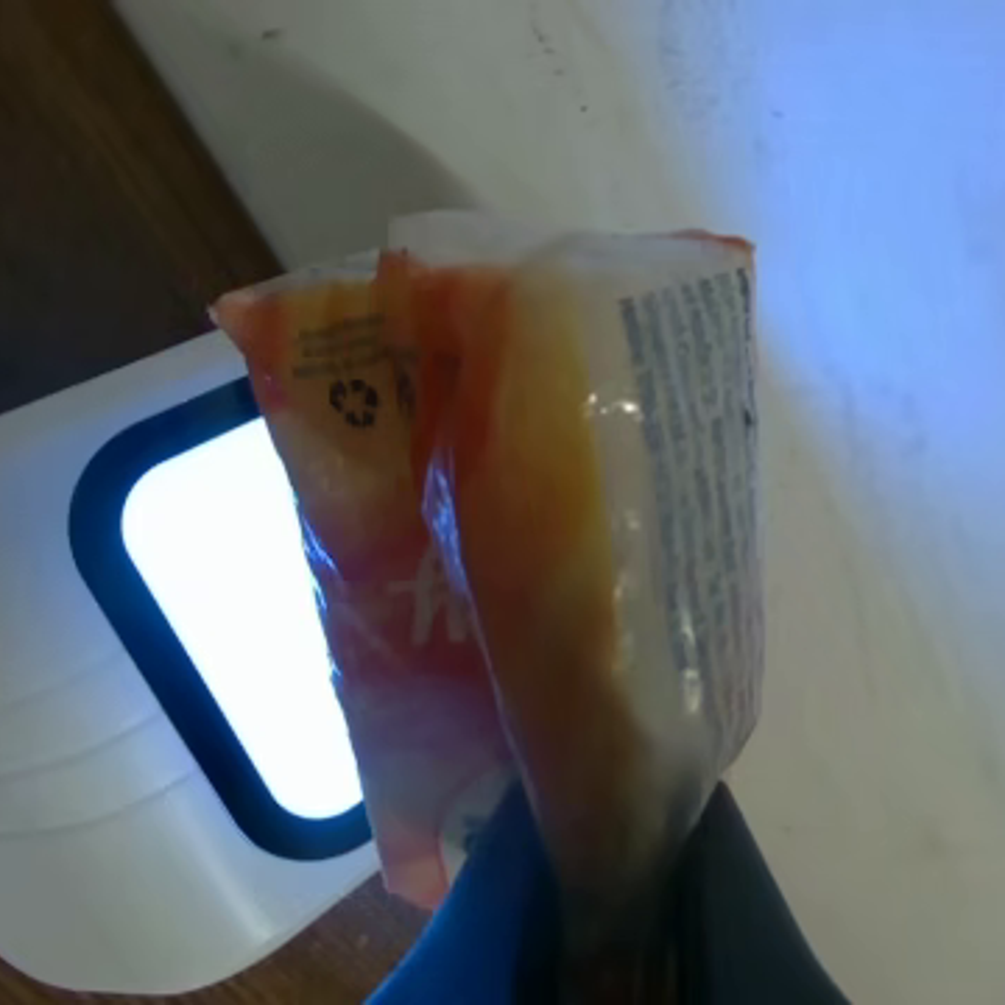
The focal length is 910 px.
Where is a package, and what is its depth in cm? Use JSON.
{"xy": [559, 344], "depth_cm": 6.9}
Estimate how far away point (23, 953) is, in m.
0.145
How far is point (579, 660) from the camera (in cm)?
7.4
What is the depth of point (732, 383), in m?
0.085
